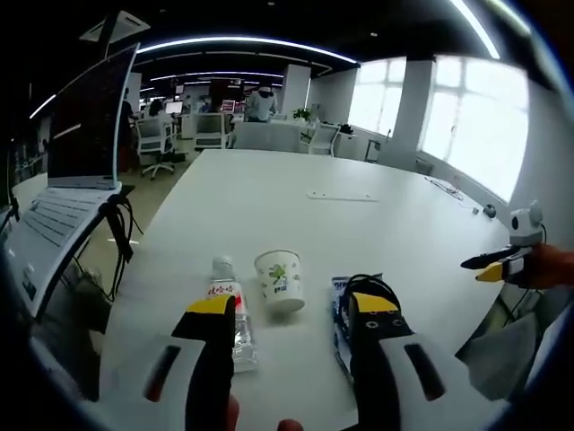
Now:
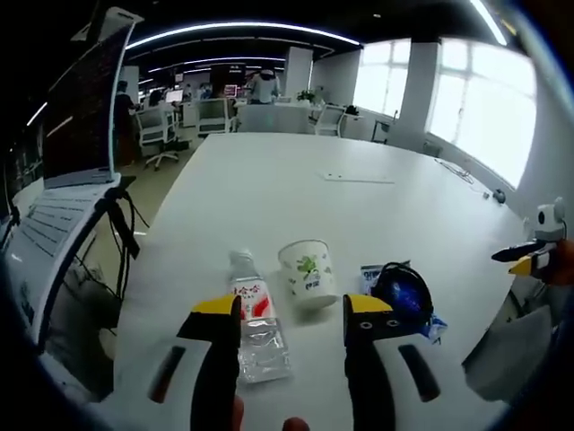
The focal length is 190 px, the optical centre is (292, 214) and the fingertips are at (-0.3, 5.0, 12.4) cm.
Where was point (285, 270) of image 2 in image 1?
[260, 276]
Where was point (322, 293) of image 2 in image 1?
[289, 296]
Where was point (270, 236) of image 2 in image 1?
[251, 245]
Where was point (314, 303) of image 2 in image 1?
[282, 305]
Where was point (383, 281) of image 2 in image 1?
[350, 291]
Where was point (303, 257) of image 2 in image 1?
[275, 265]
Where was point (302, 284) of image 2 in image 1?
[272, 288]
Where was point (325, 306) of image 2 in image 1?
[294, 310]
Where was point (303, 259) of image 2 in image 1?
[274, 267]
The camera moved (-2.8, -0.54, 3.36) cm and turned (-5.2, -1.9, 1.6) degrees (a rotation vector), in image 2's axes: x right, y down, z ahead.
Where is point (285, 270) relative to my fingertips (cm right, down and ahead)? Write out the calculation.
Same point in image 1: (260, 276)
Lens distortion: too large to triangulate
Depth ≈ 23.7 cm
Right of the camera ≈ -0.9 cm
Down from the camera ≈ 7.3 cm
From the fingertips = (right, down, depth) - fingertips = (-0.9, 7.3, 23.7) - (-0.3, 5.0, 12.4) = (-0.6, 2.3, 11.3) cm
Is that point where the fingertips would close? no
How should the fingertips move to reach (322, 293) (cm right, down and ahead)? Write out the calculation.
Same point in image 1: (289, 296)
Lens distortion: too large to triangulate
Depth ≈ 19.9 cm
Right of the camera ≈ 3.3 cm
Down from the camera ≈ 8.9 cm
From the fingertips = (right, down, depth) - fingertips = (3.3, 8.9, 19.9) - (-0.3, 5.0, 12.4) = (3.6, 3.9, 7.5) cm
Is that point where the fingertips would close? no
